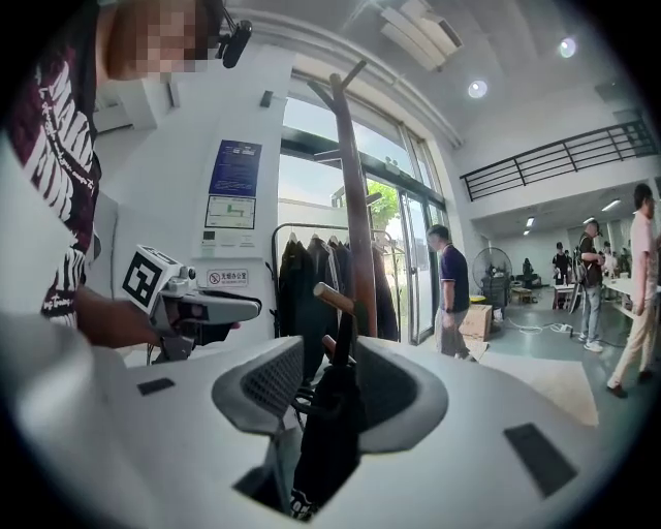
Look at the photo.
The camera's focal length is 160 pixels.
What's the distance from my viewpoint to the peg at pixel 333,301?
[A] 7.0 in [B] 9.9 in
A
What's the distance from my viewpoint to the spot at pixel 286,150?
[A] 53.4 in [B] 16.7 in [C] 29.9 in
A
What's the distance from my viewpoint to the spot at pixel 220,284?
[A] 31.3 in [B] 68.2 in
A
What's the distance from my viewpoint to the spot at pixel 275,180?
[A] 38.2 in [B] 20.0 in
A
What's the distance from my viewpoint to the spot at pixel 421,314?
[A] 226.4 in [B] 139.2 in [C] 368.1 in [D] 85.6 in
D
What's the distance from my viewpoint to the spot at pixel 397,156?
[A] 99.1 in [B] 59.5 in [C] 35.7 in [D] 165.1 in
A
